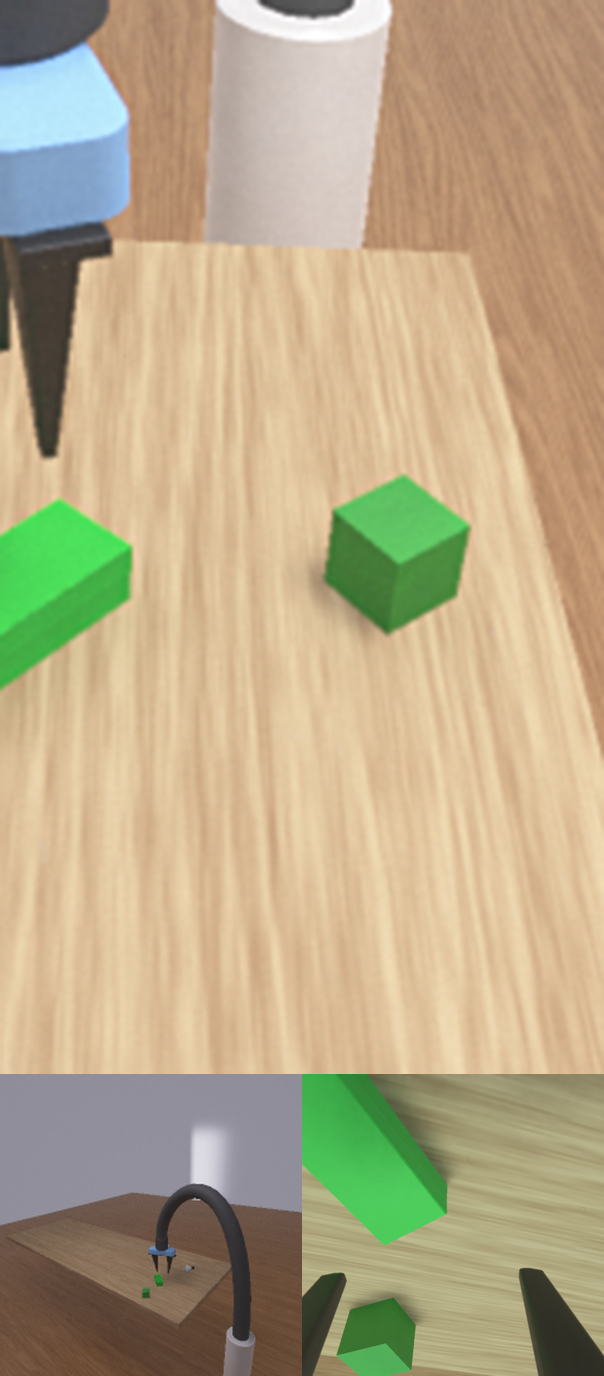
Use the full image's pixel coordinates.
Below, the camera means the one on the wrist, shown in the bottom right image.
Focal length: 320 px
Q: How far away does the block at column 356, row 1150 sit from the point where this was shot?
A: Somewhere near 11.3 cm.
Q: Of the surface at column 316, row 1113 and the cube at column 378, row 1339, which is a longer way from the camera?
A: The farther one is the cube at column 378, row 1339.
Q: how far away is the surface at column 506, row 1222 from the camera in this shot
A: Estimated at 16.3 cm.
Q: Compare the depth of the surface at column 409, row 1252 and the surface at column 370, row 1093. Which is farther?
A: The surface at column 409, row 1252 is the farther one.
